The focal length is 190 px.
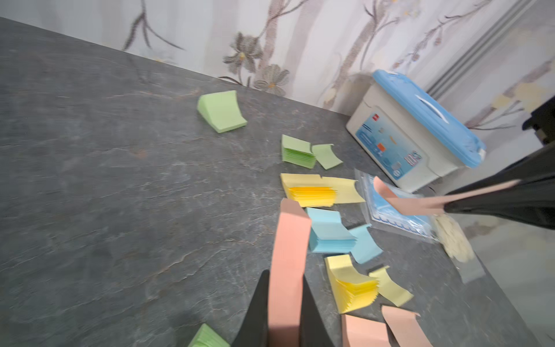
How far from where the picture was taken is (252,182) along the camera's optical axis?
36.2 cm

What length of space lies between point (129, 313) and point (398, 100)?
62.9 centimetres

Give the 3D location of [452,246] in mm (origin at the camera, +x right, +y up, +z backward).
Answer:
(438, -180, -496)

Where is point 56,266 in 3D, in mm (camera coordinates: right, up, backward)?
(-230, -90, -198)

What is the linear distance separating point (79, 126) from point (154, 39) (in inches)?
10.05

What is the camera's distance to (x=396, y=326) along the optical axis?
1.027 ft

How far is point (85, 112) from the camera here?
30.4 centimetres

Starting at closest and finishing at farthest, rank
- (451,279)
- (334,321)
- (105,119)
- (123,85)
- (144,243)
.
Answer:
(144,243)
(334,321)
(105,119)
(123,85)
(451,279)

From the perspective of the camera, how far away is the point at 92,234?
0.733 feet

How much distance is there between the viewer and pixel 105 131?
0.300m

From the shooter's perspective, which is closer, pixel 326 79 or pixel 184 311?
pixel 184 311

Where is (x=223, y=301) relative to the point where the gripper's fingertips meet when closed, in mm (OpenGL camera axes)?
(-72, -100, -144)

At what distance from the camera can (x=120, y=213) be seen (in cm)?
24.6

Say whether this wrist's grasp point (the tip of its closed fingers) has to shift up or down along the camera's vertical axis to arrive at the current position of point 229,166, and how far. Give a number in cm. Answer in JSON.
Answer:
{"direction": "up", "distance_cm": 6.0}

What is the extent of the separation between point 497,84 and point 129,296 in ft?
3.310

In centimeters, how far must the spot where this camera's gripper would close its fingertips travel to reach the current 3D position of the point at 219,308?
18.9

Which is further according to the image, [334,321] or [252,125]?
[252,125]

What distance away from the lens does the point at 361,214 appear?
437 millimetres

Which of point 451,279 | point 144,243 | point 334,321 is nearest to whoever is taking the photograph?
point 144,243

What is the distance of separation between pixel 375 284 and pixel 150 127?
1.442 ft

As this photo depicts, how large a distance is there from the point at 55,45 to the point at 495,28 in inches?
45.26

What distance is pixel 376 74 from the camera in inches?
21.11

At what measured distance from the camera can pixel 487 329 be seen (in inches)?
15.73

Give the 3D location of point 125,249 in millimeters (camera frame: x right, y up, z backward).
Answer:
(-185, -86, -228)

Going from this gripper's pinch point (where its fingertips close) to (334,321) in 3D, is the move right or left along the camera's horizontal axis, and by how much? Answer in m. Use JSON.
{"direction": "right", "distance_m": 0.076}

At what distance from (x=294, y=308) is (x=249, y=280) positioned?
0.734ft

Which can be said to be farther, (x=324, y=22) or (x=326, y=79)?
(x=326, y=79)
